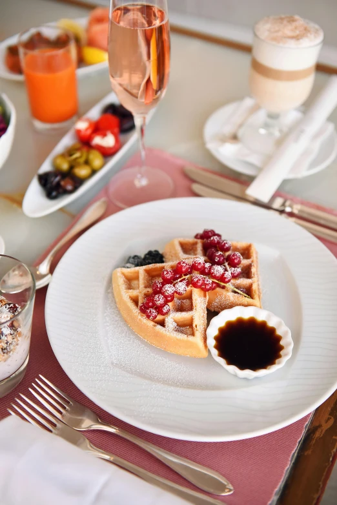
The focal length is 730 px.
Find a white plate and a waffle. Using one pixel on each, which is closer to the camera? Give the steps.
White plate: at (37, 192), depth ≈ 72.4 cm
Waffle: at (241, 282), depth ≈ 62.6 cm
Compare the depths: 62.6 < 72.4
Closer: waffle
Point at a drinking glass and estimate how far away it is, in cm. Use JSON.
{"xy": [277, 88], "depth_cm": 75.9}
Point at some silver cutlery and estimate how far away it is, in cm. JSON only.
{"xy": [91, 421], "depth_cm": 55.4}
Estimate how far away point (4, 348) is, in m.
0.557
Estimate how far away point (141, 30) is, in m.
0.640
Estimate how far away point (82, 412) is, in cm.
55.7
